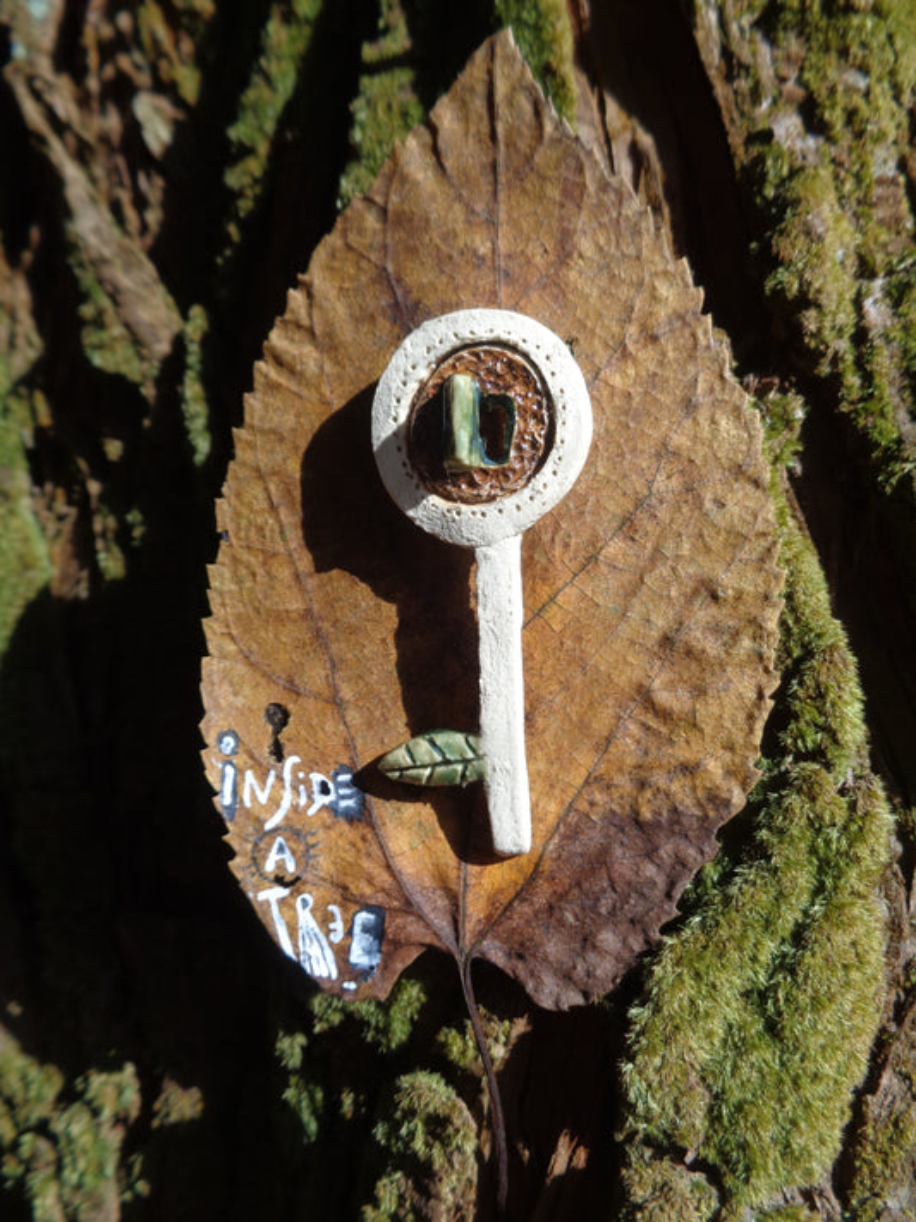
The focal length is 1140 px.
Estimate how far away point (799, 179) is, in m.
0.16
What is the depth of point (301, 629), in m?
0.15
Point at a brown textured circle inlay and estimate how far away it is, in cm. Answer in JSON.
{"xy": [526, 425], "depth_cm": 14.4}
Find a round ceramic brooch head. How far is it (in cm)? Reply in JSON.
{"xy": [480, 425], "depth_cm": 14.6}
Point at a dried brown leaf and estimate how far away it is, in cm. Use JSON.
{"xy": [409, 612], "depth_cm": 15.5}
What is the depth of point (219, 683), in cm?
15.2
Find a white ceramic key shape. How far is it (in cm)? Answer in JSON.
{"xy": [487, 521], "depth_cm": 14.6}
